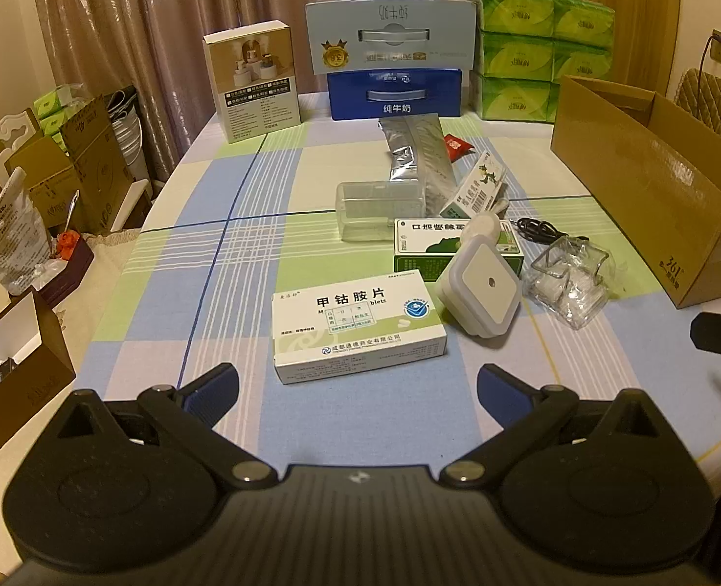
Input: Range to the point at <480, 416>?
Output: I'd say 0.233 m.
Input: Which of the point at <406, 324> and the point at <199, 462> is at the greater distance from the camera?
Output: The point at <406, 324>, it's more distant.
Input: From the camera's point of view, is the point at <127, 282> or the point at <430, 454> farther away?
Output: That would be the point at <127, 282>.
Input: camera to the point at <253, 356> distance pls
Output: Approximately 0.280 m.
